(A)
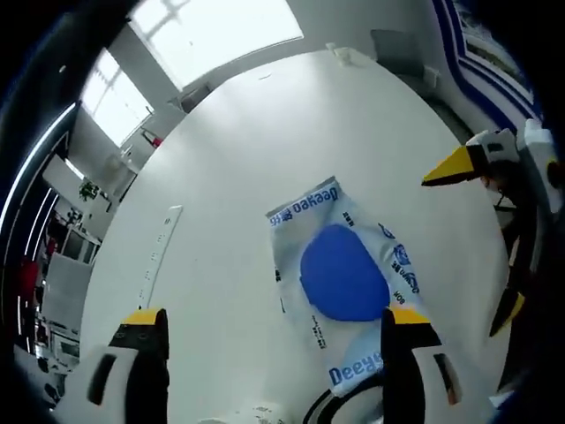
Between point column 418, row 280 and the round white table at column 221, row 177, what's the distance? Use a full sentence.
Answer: The segment joining point column 418, row 280 and the round white table at column 221, row 177 has a length of 37.7 centimeters.
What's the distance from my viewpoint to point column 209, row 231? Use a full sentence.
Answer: The distance from the camera to point column 209, row 231 comes out to 29.7 centimeters.
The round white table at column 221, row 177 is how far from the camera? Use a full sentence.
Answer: In camera coordinates, the round white table at column 221, row 177 has a depth of 36.7 centimeters.
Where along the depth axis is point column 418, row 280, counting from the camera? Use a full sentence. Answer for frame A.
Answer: The distance between the lens and point column 418, row 280 is 14.9 centimeters.
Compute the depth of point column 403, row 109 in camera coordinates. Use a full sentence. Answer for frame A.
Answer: The range from the camera to point column 403, row 109 is 28.5 centimeters.
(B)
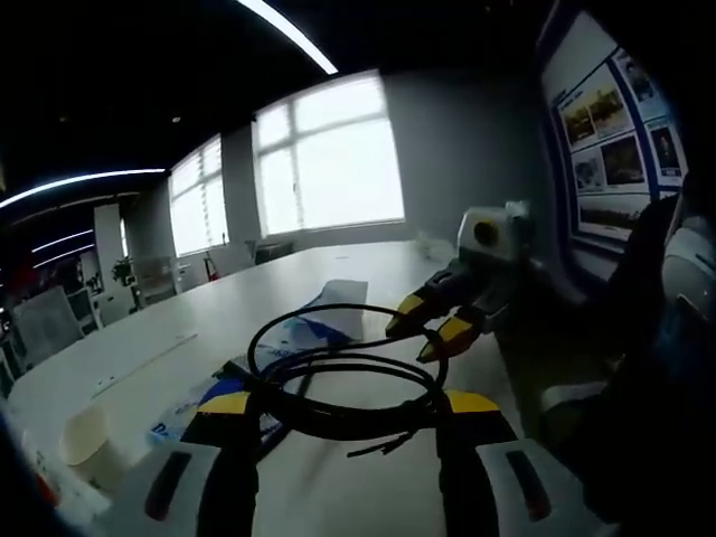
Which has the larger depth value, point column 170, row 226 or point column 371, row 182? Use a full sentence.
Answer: Of the pair point column 170, row 226 and point column 371, row 182, the one farther out is point column 170, row 226.
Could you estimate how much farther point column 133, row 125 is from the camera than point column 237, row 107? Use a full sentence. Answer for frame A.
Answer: The extra depth of point column 133, row 125 over point column 237, row 107 is 193.8 centimeters.
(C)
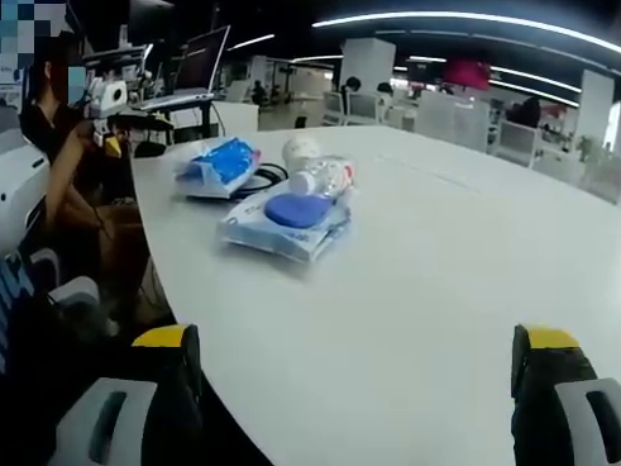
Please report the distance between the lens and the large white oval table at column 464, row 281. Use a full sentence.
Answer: The range from the camera to the large white oval table at column 464, row 281 is 24.7 centimeters.
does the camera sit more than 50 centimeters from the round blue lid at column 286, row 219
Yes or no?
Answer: No.
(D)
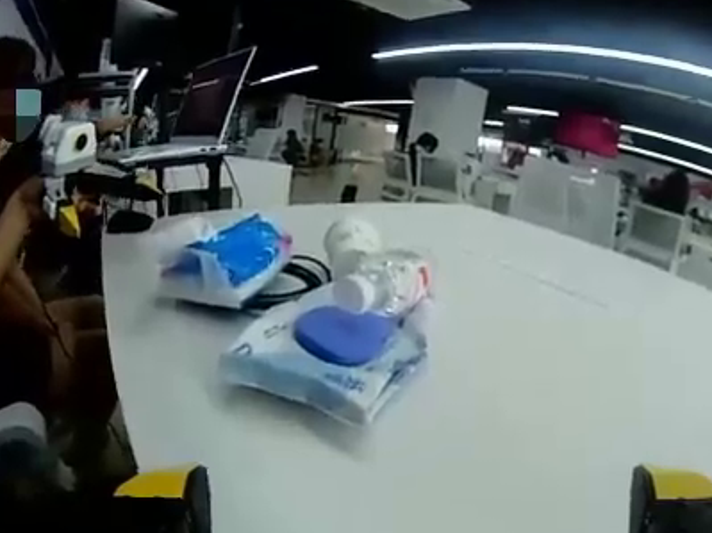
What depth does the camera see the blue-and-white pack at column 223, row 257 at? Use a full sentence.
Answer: The image puts the blue-and-white pack at column 223, row 257 at a depth of 34.0 centimeters.
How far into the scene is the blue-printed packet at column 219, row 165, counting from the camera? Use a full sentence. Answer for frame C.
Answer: From where the picture was taken, the blue-printed packet at column 219, row 165 is about 36.5 centimeters away.
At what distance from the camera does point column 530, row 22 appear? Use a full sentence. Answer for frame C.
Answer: From where the picture was taken, point column 530, row 22 is about 174.6 centimeters away.
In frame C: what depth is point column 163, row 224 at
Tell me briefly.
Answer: Point column 163, row 224 is at a depth of 32.3 centimeters.
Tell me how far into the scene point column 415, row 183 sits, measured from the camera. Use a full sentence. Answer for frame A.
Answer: In camera coordinates, point column 415, row 183 has a depth of 20.1 centimeters.
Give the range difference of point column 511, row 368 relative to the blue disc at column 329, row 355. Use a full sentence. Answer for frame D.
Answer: Along the optical axis, point column 511, row 368 is offset behind the blue disc at column 329, row 355 by 4.5 centimeters.
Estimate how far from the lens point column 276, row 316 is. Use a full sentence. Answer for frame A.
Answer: The distance from the camera to point column 276, row 316 comes out to 18.9 centimeters.
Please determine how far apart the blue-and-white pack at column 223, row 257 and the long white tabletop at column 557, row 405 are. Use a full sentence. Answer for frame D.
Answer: A straight line from the blue-and-white pack at column 223, row 257 to the long white tabletop at column 557, row 405 would be 31.8 centimeters long.
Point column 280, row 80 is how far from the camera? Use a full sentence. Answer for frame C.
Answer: The camera sees point column 280, row 80 at a depth of 473.8 centimeters.
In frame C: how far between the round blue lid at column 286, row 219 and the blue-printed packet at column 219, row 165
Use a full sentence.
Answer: The round blue lid at column 286, row 219 and the blue-printed packet at column 219, row 165 are 15.0 centimeters apart.
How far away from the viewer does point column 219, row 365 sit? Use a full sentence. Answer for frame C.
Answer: The distance from the camera to point column 219, row 365 is 16.7 centimeters.
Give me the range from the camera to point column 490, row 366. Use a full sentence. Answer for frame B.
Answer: In camera coordinates, point column 490, row 366 has a depth of 24.4 centimeters.
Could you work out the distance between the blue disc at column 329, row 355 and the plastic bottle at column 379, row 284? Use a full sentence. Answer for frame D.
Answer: The estimated distance from the plastic bottle at column 379, row 284 to the blue disc at column 329, row 355 is 8.9 centimeters.
